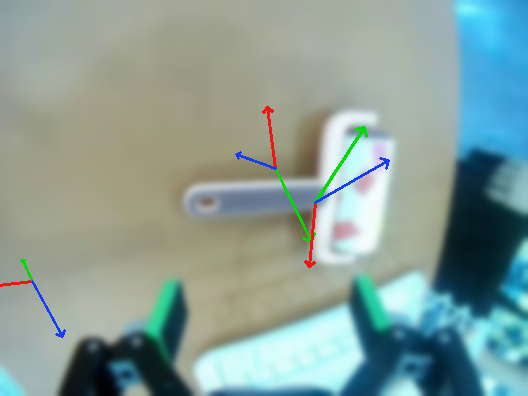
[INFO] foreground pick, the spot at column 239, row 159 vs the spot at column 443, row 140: the spot at column 239, row 159
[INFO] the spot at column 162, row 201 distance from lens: 9 inches
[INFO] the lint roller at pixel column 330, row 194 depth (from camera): 9 inches
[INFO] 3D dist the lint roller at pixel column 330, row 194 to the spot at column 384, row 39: 6 inches
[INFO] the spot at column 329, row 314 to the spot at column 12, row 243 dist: 13 inches
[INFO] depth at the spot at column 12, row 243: 7 inches
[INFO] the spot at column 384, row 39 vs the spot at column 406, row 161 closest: the spot at column 384, row 39
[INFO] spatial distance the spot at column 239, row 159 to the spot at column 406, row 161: 7 inches
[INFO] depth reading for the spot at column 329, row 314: 12 inches
